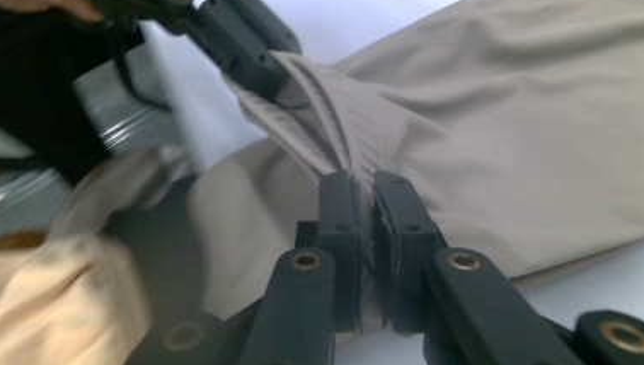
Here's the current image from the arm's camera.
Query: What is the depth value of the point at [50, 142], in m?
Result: Roughly 0.379 m from the viewpoint.
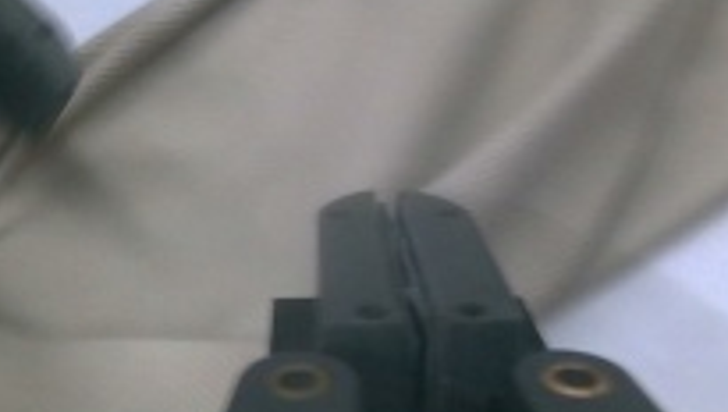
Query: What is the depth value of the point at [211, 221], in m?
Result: Roughly 0.155 m from the viewpoint.
